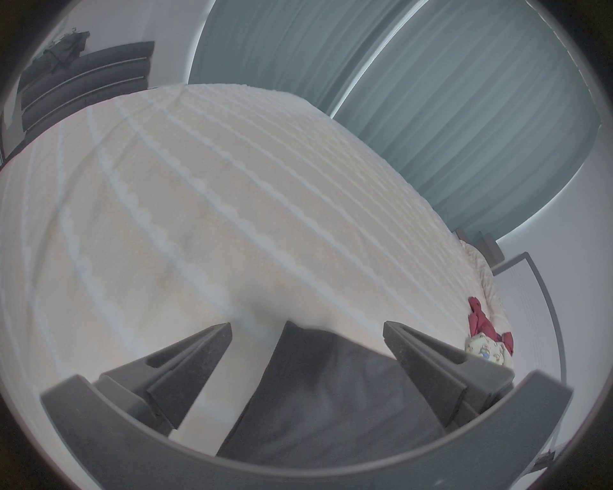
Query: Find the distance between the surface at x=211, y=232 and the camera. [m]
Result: 0.157 m, roughly.
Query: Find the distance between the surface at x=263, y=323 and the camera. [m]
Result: 0.138 m, roughly.
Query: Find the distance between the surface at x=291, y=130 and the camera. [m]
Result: 0.405 m, roughly.
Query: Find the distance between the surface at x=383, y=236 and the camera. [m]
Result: 0.327 m, roughly.
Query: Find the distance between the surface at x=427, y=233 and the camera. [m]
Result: 0.531 m, roughly.
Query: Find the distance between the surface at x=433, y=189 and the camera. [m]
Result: 1.048 m, roughly.
